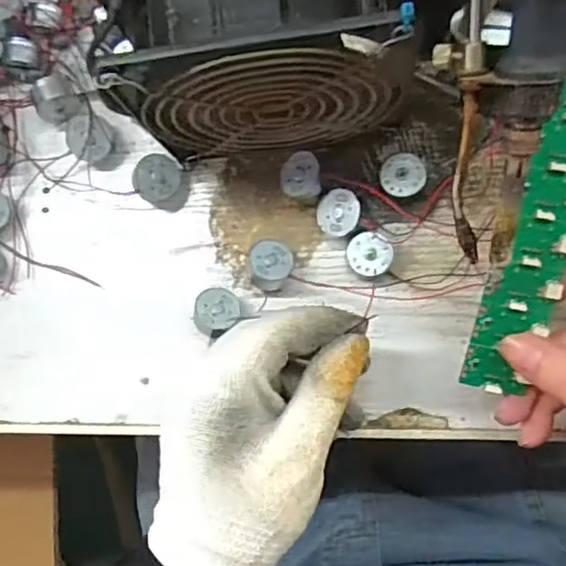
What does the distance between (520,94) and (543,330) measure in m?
0.11

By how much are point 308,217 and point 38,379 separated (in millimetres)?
177

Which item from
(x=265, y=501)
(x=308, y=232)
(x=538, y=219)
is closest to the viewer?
(x=265, y=501)

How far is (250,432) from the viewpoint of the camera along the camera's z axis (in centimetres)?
24.2

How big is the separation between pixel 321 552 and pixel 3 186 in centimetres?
31.1

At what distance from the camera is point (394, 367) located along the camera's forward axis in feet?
1.05

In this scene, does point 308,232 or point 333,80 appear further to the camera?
point 308,232

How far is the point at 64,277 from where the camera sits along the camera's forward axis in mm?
343

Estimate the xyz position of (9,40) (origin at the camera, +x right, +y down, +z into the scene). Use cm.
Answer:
(-14.9, -13.0, 33.8)

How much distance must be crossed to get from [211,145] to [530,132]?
155 mm

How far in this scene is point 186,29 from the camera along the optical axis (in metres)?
0.23

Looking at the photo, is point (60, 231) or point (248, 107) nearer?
point (248, 107)

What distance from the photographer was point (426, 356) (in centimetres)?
32.0

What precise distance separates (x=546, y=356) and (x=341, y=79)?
0.469 ft

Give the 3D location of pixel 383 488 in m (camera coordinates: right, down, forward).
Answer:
(0.085, 0.176, 0.497)

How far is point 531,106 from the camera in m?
0.20

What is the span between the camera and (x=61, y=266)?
0.34 metres

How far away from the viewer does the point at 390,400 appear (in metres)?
0.32

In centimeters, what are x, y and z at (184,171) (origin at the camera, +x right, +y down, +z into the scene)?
(-5.4, -5.9, 33.3)

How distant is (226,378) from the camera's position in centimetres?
24.2

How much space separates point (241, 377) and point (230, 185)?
0.431ft

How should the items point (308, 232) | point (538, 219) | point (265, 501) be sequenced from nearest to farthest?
point (265, 501)
point (538, 219)
point (308, 232)

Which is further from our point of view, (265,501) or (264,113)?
(264,113)
